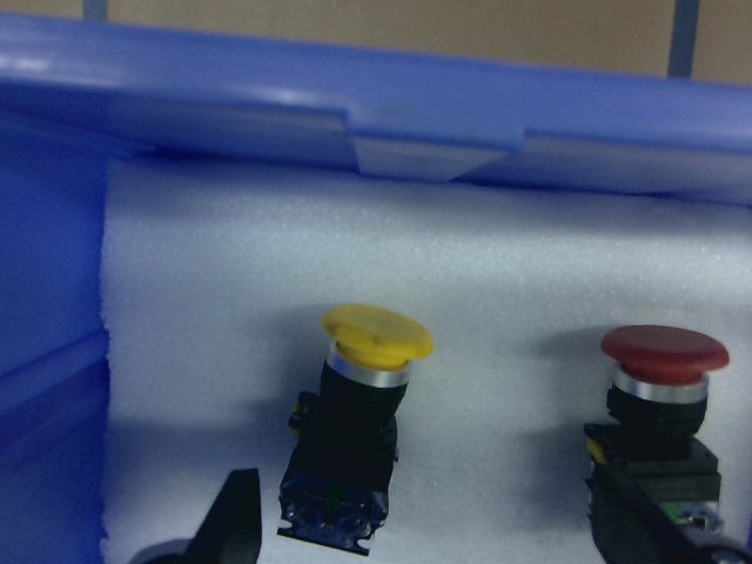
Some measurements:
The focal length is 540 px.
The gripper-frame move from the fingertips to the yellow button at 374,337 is 1.4 cm left, 3.8 cm up and 2.2 cm forward.
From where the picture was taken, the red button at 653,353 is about 17.6 cm away.
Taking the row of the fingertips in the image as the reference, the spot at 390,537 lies below it.
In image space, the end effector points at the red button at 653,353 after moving up.
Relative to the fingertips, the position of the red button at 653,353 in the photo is higher.
